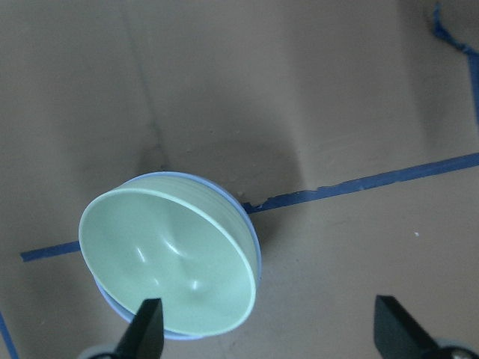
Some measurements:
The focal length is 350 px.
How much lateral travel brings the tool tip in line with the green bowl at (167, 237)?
Left: 7.6 centimetres
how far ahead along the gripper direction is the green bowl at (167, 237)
13.7 centimetres
